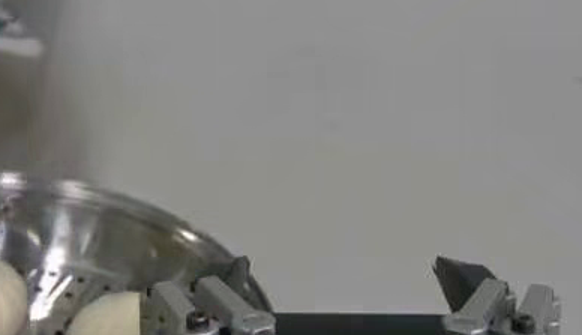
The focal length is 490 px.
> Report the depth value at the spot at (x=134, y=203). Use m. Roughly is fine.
0.44 m
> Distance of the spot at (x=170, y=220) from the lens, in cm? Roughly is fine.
44 cm
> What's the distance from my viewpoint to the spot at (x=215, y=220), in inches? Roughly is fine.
28 in
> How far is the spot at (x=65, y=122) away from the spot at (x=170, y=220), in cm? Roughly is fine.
72 cm
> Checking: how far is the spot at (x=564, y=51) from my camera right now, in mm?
404 mm
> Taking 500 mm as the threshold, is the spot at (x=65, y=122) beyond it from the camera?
Yes
